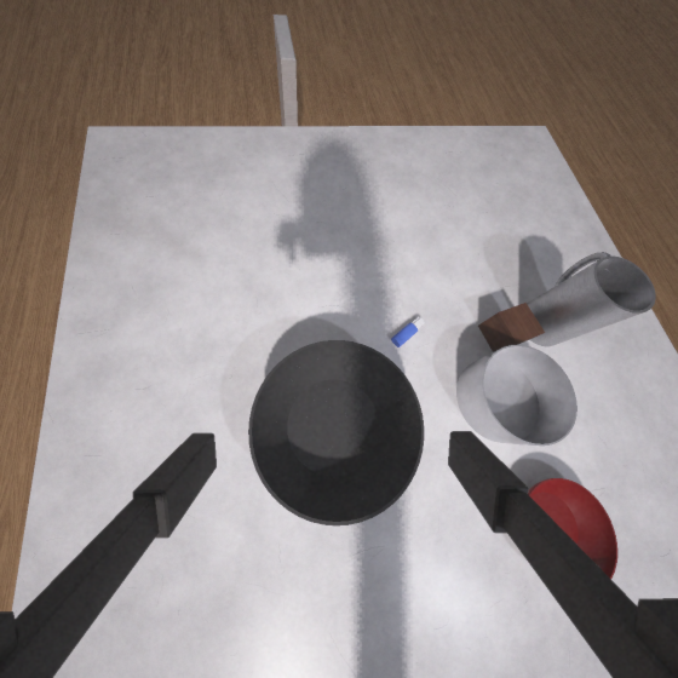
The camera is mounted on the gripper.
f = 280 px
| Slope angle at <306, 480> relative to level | 56 deg |
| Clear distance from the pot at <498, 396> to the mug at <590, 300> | 5.2 centimeters |
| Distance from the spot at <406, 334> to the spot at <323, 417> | 14.5 centimeters |
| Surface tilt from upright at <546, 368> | 1 deg |
